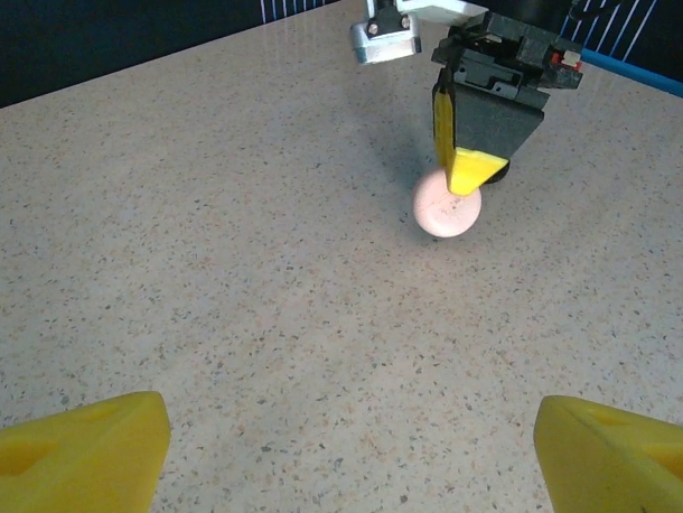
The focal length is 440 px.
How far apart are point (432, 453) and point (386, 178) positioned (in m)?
0.229

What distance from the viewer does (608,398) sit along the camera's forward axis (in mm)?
251

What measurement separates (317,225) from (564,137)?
0.903 feet

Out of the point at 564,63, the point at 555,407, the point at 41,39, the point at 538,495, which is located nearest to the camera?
the point at 555,407

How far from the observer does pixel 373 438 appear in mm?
234

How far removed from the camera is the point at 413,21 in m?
0.252

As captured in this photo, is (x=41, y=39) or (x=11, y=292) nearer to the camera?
(x=11, y=292)

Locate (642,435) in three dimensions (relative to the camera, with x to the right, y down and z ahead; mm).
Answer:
(47, 28, 67)

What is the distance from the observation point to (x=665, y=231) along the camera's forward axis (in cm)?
34.5

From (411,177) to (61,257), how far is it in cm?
28.1

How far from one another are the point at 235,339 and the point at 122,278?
9.8 cm

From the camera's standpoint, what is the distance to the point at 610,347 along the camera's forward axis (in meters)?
0.274

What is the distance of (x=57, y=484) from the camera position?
0.200 ft

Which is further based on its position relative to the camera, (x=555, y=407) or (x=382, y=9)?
(x=382, y=9)

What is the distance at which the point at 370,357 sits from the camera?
26.6 cm

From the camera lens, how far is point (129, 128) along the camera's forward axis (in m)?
0.422

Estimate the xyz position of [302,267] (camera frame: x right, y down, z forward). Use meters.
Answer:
(-0.028, 0.008, 0.312)

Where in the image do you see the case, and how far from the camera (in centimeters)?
[447, 208], 29.9 centimeters
